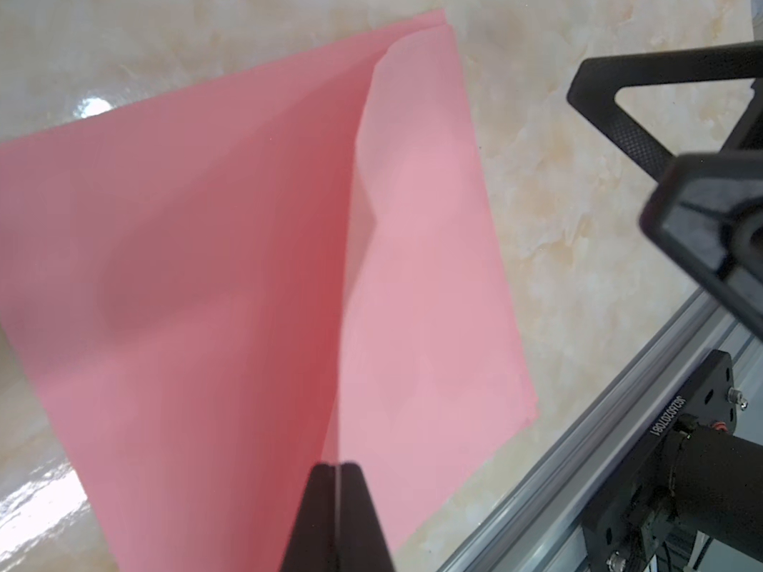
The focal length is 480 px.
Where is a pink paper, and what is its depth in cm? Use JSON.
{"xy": [232, 247], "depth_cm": 16.2}
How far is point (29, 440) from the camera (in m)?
0.13
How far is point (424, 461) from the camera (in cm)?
21.5
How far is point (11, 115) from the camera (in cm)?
12.7
